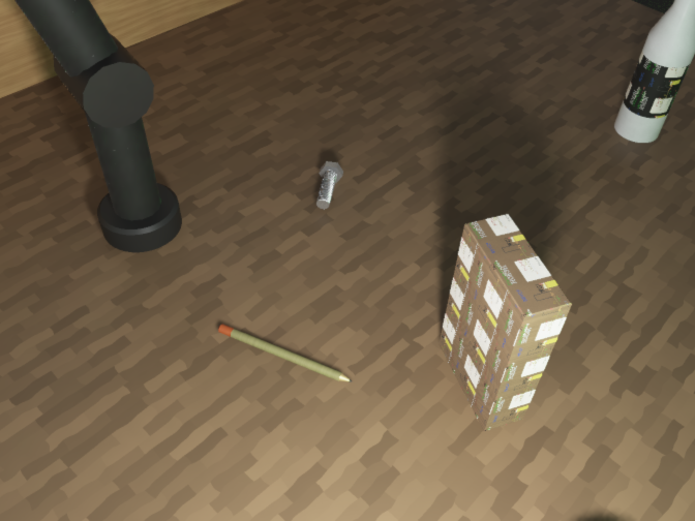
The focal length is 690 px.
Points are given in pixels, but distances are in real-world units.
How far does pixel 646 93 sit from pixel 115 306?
690 mm

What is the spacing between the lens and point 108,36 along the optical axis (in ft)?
1.990

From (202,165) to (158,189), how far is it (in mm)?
97

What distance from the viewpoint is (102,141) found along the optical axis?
0.667 m

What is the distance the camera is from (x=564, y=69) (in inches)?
40.88

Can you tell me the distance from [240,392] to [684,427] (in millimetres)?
413

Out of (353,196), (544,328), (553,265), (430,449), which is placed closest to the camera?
(544,328)

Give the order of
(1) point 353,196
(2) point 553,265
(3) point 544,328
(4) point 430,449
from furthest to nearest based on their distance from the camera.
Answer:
(1) point 353,196, (2) point 553,265, (4) point 430,449, (3) point 544,328

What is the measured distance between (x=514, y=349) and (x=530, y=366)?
4.0cm

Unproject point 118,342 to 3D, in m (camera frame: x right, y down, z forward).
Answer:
(-0.223, 0.080, 0.678)

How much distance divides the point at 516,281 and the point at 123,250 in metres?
0.439

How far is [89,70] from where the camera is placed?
60.1 centimetres

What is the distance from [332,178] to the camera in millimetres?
825

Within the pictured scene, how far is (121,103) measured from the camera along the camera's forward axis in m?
0.630

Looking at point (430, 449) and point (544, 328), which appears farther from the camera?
point (430, 449)

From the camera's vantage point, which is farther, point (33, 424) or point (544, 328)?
point (33, 424)

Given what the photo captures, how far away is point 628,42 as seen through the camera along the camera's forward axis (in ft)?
3.606

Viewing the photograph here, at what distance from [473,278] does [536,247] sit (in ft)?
0.791

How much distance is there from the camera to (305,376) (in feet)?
2.156

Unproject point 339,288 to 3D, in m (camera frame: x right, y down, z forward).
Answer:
(-0.008, 0.030, 0.732)

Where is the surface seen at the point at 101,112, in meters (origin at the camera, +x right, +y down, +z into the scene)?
(-0.219, -0.132, 0.623)

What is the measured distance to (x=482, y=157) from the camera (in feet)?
2.917

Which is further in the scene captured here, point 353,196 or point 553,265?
point 353,196
